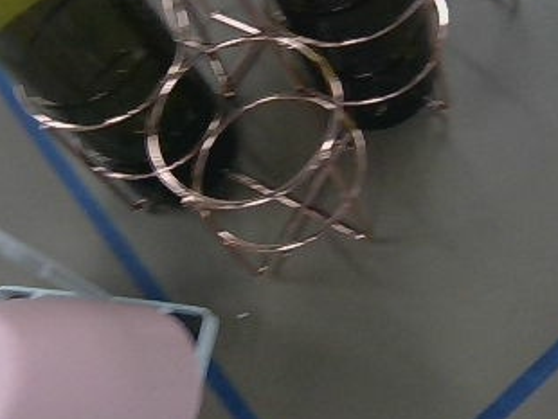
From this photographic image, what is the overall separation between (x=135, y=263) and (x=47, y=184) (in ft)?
0.272

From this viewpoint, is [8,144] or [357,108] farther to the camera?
[8,144]

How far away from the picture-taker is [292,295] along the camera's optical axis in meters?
0.453

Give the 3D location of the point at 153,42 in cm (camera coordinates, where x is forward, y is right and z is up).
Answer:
(39.1, -5.8, 7.8)

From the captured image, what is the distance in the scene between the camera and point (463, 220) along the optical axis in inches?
17.44

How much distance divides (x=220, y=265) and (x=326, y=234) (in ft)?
0.202

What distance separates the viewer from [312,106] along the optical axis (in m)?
0.491

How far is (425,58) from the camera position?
0.435 metres

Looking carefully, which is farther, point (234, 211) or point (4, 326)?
point (234, 211)

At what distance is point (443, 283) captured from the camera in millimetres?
434

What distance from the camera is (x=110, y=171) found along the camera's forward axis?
0.442 meters

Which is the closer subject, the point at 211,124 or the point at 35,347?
the point at 35,347

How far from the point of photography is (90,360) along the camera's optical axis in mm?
331

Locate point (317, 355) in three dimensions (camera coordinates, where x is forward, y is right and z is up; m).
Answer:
(0.439, 0.020, -0.075)

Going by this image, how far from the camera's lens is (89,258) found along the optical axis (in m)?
0.495

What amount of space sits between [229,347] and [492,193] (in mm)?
163

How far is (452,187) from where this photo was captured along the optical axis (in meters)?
0.451

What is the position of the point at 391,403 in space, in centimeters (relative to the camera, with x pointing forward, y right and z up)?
(42.0, 5.6, -9.7)

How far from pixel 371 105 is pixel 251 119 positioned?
0.086 metres

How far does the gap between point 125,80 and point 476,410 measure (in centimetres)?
23.0

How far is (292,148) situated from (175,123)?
8.6 cm

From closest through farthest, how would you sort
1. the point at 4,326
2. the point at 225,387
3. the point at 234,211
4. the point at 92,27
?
1. the point at 4,326
2. the point at 92,27
3. the point at 225,387
4. the point at 234,211

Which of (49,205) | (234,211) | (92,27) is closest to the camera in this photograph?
(92,27)
